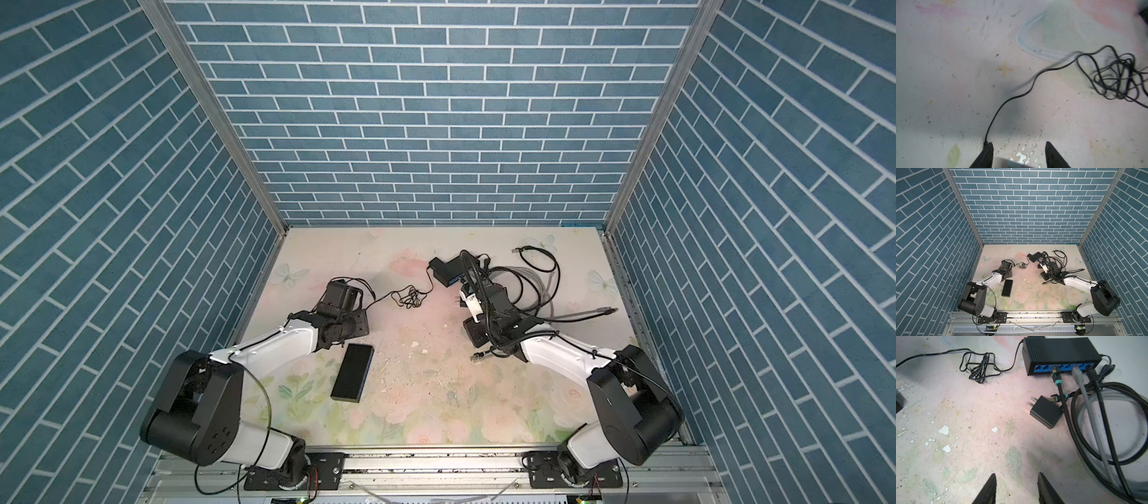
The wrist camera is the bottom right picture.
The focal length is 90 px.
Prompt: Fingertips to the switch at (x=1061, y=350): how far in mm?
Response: ~218 millimetres.

